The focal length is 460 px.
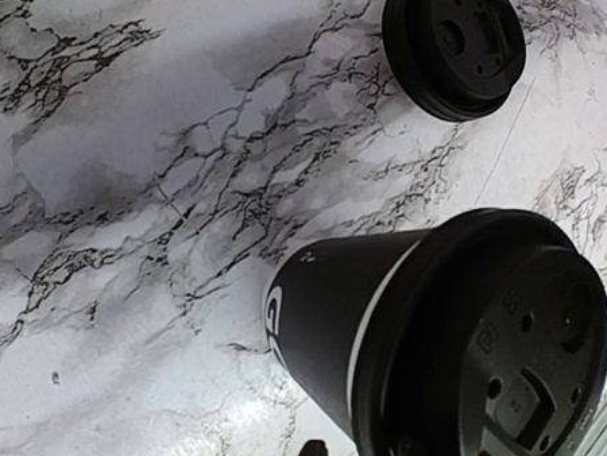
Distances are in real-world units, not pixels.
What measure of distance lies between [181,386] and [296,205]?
0.304 ft

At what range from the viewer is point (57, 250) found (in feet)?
0.52

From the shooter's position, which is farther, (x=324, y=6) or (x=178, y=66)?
(x=324, y=6)

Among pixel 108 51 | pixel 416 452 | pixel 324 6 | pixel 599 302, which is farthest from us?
pixel 324 6

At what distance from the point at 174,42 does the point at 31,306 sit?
0.393ft

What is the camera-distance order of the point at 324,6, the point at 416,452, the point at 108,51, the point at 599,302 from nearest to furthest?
the point at 416,452 → the point at 599,302 → the point at 108,51 → the point at 324,6

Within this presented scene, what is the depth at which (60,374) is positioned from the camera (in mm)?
159

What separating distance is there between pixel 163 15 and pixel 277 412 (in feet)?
0.59

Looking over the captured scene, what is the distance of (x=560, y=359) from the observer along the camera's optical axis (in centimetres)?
9.9

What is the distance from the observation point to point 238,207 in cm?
19.0

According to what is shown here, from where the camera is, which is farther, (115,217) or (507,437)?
(115,217)

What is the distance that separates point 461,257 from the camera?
0.10 m

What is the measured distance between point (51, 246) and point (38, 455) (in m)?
0.09

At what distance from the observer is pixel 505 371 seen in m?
0.09

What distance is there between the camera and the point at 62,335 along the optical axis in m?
0.16

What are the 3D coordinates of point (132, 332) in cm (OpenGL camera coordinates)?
(-6.9, -4.2, -17.2)

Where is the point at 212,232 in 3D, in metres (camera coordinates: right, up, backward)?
(-0.037, -0.002, -0.185)

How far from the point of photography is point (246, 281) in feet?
0.63

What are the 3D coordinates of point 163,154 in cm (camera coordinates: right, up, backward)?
(-5.6, 2.9, -17.6)

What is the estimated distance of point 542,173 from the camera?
10.86 inches

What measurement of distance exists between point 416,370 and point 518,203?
0.21m

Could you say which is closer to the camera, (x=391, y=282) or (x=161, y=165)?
(x=391, y=282)

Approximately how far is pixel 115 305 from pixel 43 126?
0.245ft
